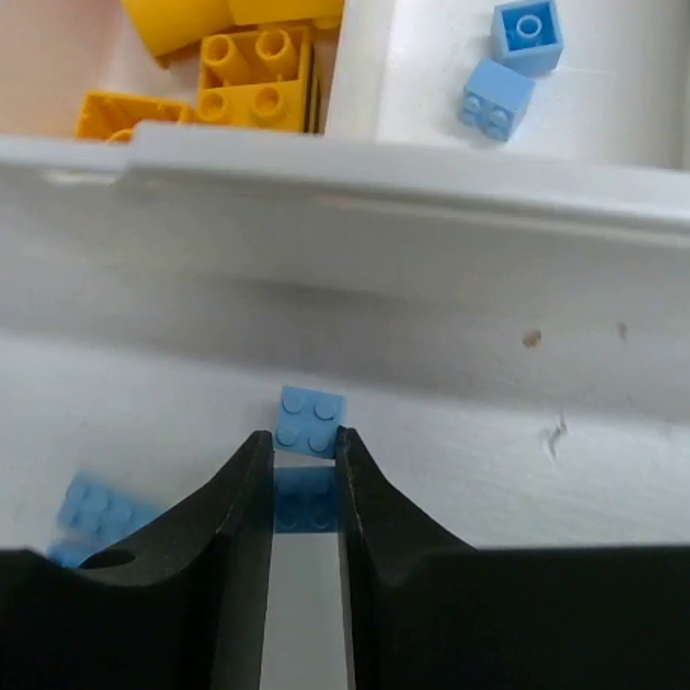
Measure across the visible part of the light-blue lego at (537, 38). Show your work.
Actual span ≈ 1.9 cm
Edges: (491, 38), (562, 38)
Span in pixels = 562 − 491 = 71 px
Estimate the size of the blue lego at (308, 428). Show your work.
Actual span ≈ 1.6 cm
Edges: (304, 453), (315, 391)
Span in pixels = √((315 − 304)² + (453 − 391)²) = 63 px
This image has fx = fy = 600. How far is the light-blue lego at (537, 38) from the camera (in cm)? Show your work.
Distance = focal length × actual span ÷ span in pixels = 600 × 1.9 ÷ 71 = 16.1 cm
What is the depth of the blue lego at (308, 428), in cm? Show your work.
Distance = focal length × actual span ÷ span in pixels = 600 × 1.6 ÷ 63 = 15.2 cm
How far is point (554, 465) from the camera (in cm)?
16.1
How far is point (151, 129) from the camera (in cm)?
8.4
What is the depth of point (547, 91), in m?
0.17
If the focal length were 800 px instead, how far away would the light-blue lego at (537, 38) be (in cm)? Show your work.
Distance = focal length × actual span ÷ span in pixels = 800 × 1.9 ÷ 71 = 21.4 cm
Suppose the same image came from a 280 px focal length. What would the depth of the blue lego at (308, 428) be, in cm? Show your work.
Distance = focal length × actual span ÷ span in pixels = 280 × 1.6 ÷ 63 = 7.1 cm
